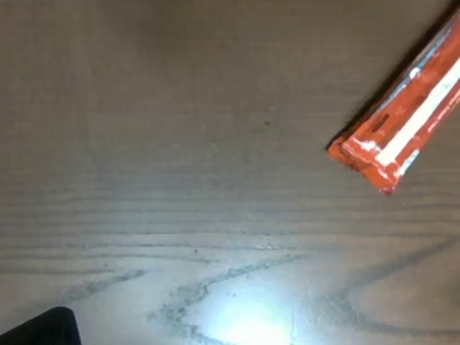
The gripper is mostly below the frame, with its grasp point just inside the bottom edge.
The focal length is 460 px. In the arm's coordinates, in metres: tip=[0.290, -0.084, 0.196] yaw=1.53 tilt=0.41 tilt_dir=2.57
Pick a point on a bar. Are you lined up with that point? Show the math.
Bar: at (442, 73)
Spot straight below the gripper: (225, 191)
Error right in the image ~ 0.136 m
Error up in the image ~ 0.077 m
Image right, in the arm's axes = (cos(yaw), sin(yaw)) = (cos(1.53), sin(1.53)) = (0.041, 0.999)
Image up, in the arm's axes = (-sin(yaw), cos(yaw)) = (-0.999, 0.041)
Move = error right * image right + error up * image up = 0.136 * (0.041, 0.999) + 0.077 * (-0.999, 0.041) = (-0.071, 0.139) m
Goal = tip + move = (0.290, -0.084) + (-0.071, 0.139) = (0.219, 0.055) m
Distance to move = sqrt((-0.071)**2 + 0.139**2) = 0.156 m
Lined up (within 0.02 m)? 0.156 >= 0.02, so no
